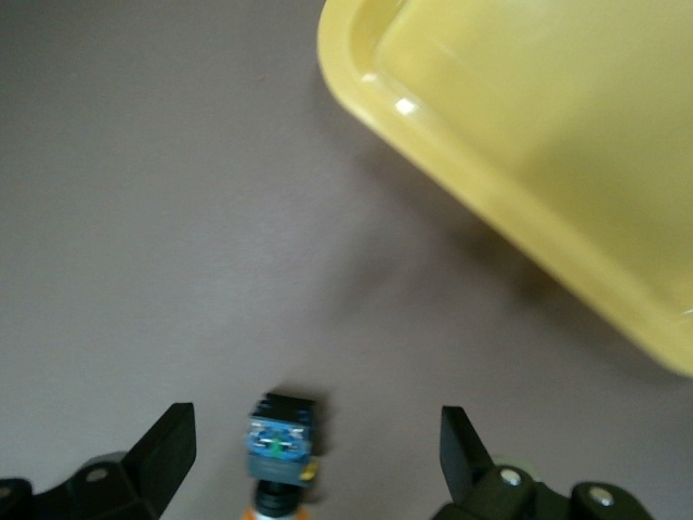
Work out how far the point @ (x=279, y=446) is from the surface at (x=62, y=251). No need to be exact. 18 centimeters.
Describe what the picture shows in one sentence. A robot gripper's two black fingers reach in from the bottom edge over a plain grey surface, with a small blue and black object between them and a yellow tray at the upper right.
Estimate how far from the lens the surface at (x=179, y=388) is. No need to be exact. 27 centimeters.
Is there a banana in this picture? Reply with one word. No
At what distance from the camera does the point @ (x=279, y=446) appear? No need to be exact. 25 centimeters.
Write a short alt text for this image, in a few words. Gripper near small blue object and yellow tray
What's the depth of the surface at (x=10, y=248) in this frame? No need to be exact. 27 centimeters.
